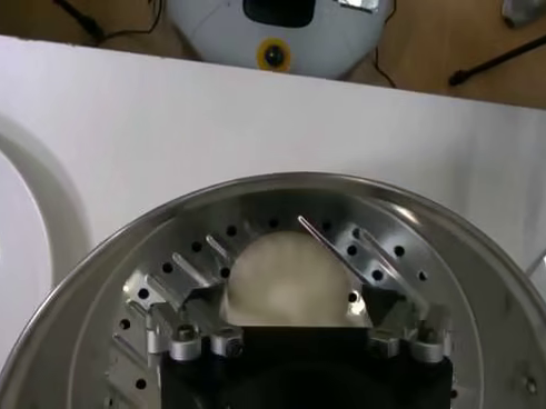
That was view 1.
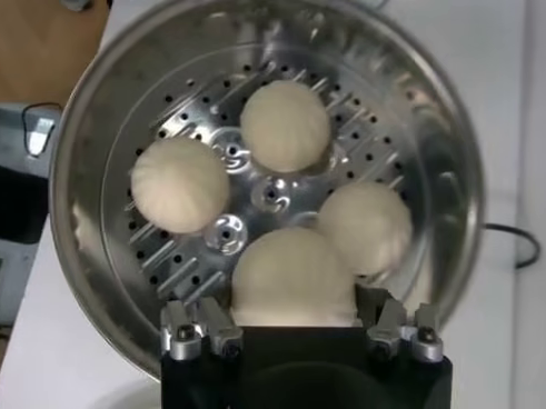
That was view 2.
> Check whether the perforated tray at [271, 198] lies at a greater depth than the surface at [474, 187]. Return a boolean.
true
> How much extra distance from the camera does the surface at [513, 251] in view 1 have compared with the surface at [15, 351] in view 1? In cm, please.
25.3 centimeters
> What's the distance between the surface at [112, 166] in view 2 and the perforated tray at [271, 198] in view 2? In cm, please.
13.7 centimeters
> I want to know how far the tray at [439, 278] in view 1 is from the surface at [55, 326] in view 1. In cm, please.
23.4 centimeters
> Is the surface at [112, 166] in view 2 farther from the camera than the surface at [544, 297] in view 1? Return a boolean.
false
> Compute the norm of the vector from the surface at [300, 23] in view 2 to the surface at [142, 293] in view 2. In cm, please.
25.8 centimeters
